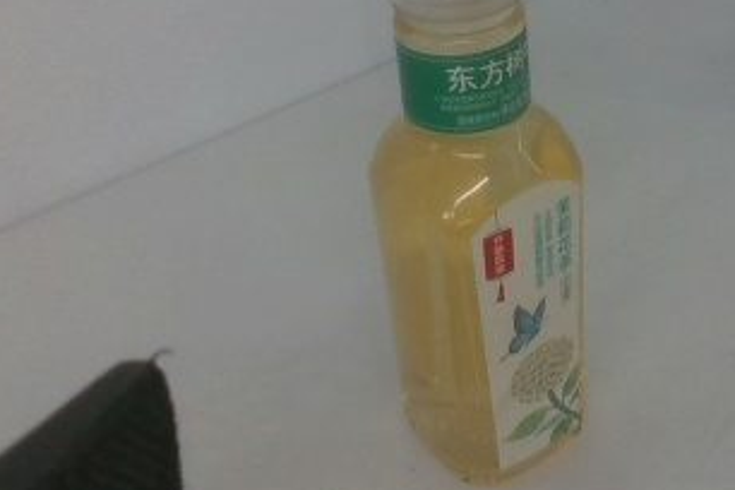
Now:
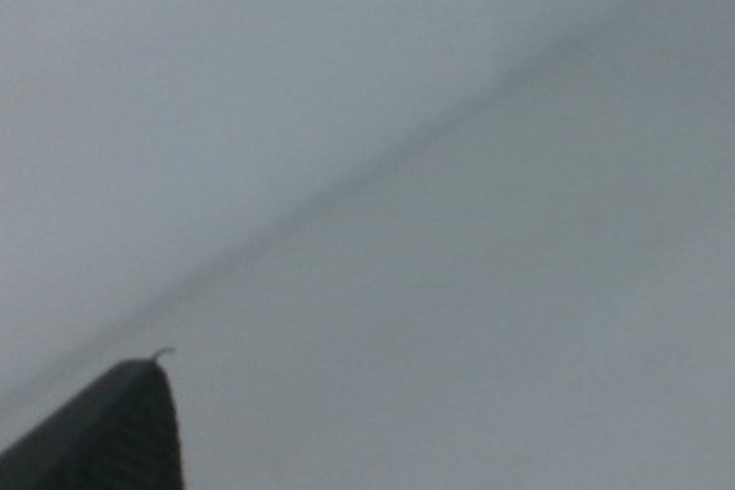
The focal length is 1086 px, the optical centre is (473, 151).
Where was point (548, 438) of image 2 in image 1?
[367, 410]
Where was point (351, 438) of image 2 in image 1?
hidden
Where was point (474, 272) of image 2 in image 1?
[312, 245]
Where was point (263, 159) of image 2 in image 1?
[79, 105]
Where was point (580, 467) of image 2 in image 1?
[399, 440]
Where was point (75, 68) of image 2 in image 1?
out of view
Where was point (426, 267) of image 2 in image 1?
[259, 240]
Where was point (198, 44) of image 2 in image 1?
out of view
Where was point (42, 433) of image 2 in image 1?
on the gripper
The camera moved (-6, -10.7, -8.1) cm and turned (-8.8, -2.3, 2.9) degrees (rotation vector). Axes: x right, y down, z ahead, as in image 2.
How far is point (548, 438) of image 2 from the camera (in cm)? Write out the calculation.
Match in image 1: (367, 410)
Lens distortion: small
Without the rotation = (367, 410) rotated by (8.8, 2.3, -2.9) degrees = (422, 242)
Shift in y = 242 - 438 = -196 px
Pixels from centre = 242 - 151 = 91 px
Depth = (focal length * move down - pixels from centre * move ahead) / shift = (1086 * (-10.7) - 91 * (-8.1)) / (-196) = (-11620.2 - (-737.1)) / (-196) = -10883.1 / (-196) = 55.5 cm
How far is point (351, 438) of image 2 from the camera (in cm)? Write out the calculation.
Match in image 1: hidden, so can't triangulate
Depth ~ 57.1 cm
